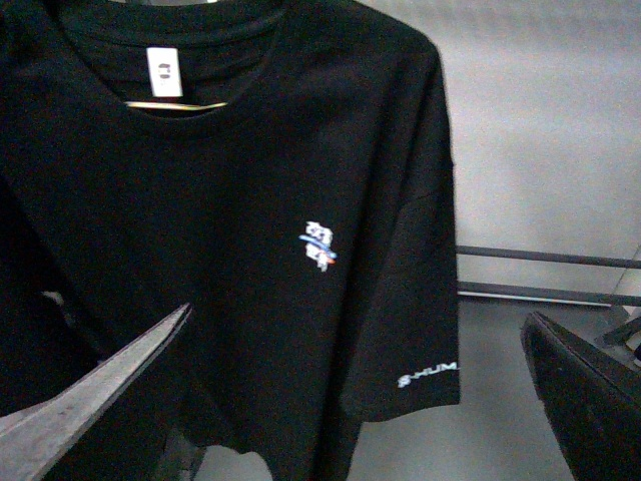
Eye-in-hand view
Please estimate how far the T-shirt located at [251, 150] lies ahead of the gripper tips along its pointing axis. Answer in cm. A rough figure will do. Answer: About 21 cm
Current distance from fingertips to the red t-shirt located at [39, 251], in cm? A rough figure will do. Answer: No red t-shirt visible
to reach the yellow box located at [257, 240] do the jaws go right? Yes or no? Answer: No yellow box visible
